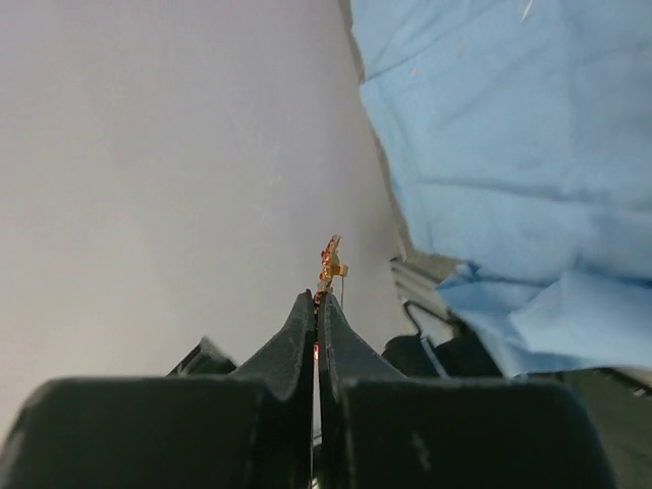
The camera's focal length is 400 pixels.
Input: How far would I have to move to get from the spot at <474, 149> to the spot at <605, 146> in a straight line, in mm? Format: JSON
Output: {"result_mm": 140}
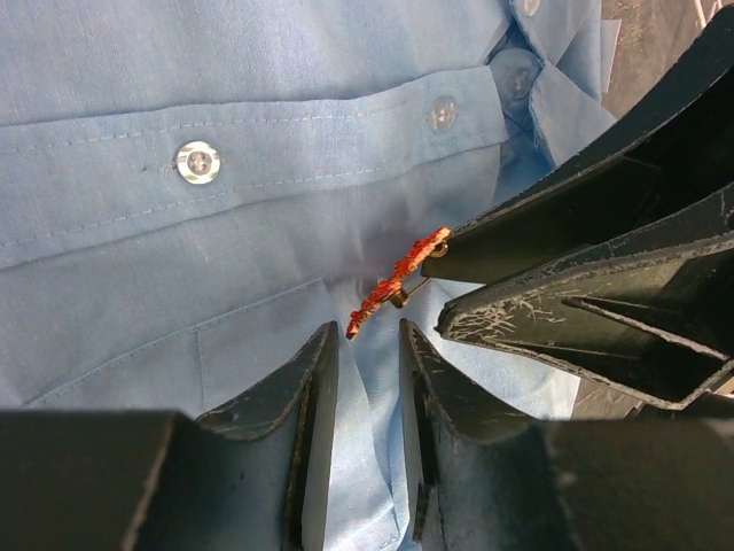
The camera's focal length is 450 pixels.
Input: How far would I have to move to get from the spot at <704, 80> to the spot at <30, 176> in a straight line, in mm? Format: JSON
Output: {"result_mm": 175}
